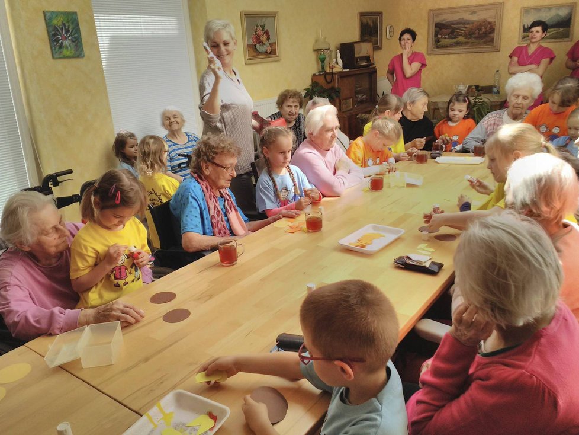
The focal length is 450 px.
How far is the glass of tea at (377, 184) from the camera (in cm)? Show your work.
Endpoints: (376, 174), (376, 191)
True size ≈ 11.1 cm
Apparent size = 191 - 174 = 17 px
Distance = focal length × true size / apparent size = 450 × 11.1 / 17 = 293.8 cm
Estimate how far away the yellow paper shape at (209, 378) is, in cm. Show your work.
Endpoints: (195, 377), (227, 377)
True size ≈ 9.1 cm
Apparent size = 227 - 195 = 32 px
Distance = focal length × true size / apparent size = 450 × 9.1 / 32 = 128.0 cm
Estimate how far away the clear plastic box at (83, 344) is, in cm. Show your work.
Endpoints: (46, 354), (122, 344)
True size ≈ 24.4 cm
Apparent size = √((122 - 46)² + (354 - 344)²) = 77 px
Distance = focal length × true size / apparent size = 450 × 24.4 / 77 = 142.6 cm
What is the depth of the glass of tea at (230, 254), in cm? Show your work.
Endpoints: (217, 250), (243, 250)
True size ≈ 11.5 cm
Apparent size = 243 - 217 = 26 px
Distance = focal length × true size / apparent size = 450 × 11.5 / 26 = 199.0 cm
